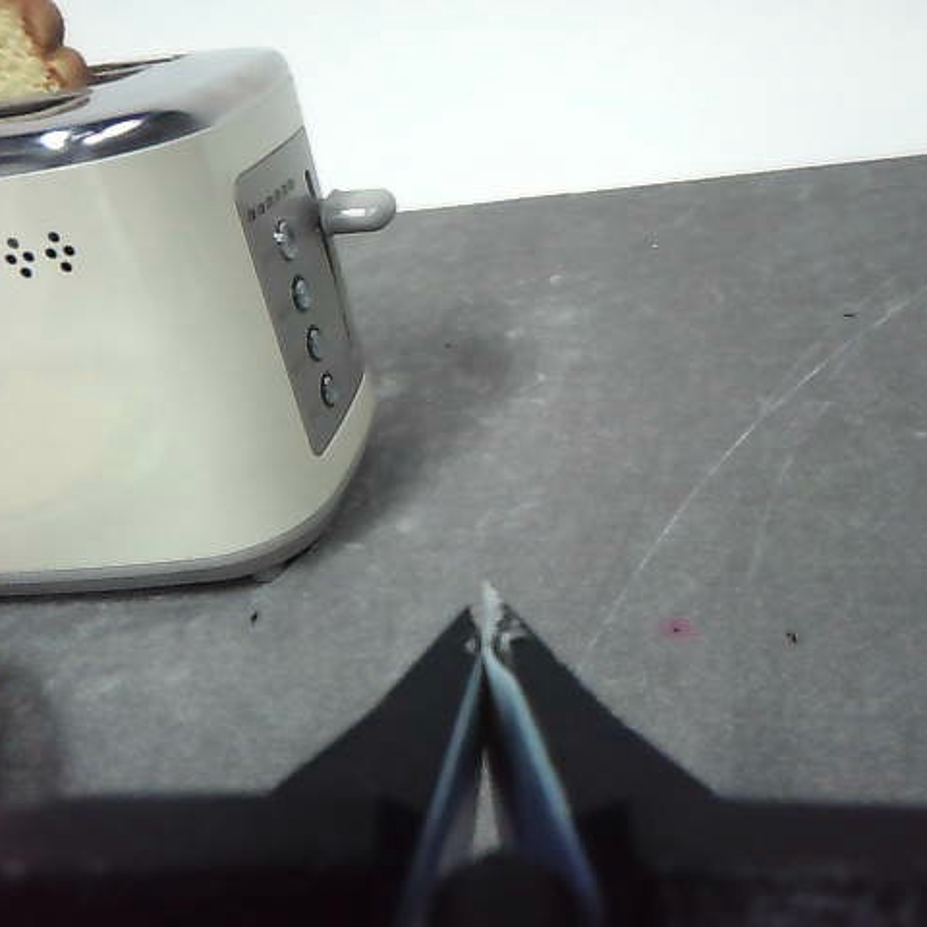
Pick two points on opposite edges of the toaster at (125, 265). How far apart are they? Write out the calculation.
Actual span ~ 20.6 cm
Endpoints: (125, 64), (125, 588)
Span in pixels = 588 - 64 = 524 px
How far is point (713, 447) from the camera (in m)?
0.392
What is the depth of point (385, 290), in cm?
62.0
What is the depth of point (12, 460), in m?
0.314
